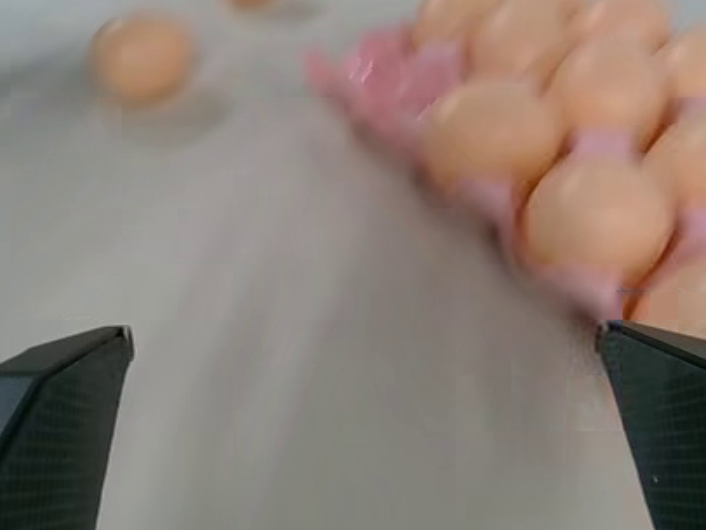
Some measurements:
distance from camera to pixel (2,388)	7.0cm
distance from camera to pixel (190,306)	23.4cm
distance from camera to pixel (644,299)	19.2cm
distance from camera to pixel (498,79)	23.4cm
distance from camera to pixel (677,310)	17.8cm
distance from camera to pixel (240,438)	19.1cm
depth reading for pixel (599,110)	23.6cm
